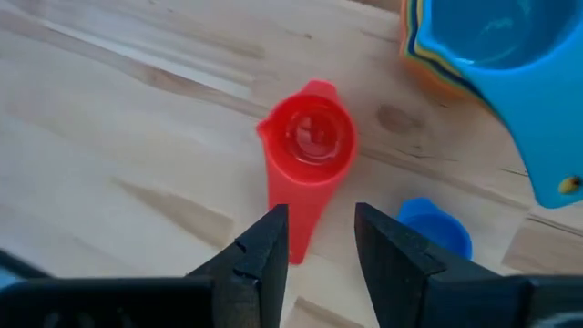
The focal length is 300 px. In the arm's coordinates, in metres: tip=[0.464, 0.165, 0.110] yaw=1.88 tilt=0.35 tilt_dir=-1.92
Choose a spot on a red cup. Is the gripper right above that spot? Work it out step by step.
Red cup: at (306, 131)
Spot straight below the gripper: (353, 167)
Offset right in the picture: about -0.032 m
Offset up in the picture: about 0.027 m
Picture right, in the arm's axes = (cos(yaw), sin(yaw)) = (cos(1.88), sin(1.88)) = (-0.304, 0.953)
Picture up, in the arm's axes = (-sin(yaw), cos(yaw)) = (-0.953, -0.304)
Move = offset right * picture right + offset up * picture up = -0.032 * (-0.304, 0.953) + 0.027 * (-0.953, -0.304) = (-0.016, -0.039) m
New position = tip + move = (0.464, 0.165) + (-0.016, -0.039) = (0.448, 0.126) m
Distance to move = sqrt((-0.016)^2 + (-0.039)^2) = 0.042 m
Lined up (within 0.02 m)? 0.042 >= 0.02, so no
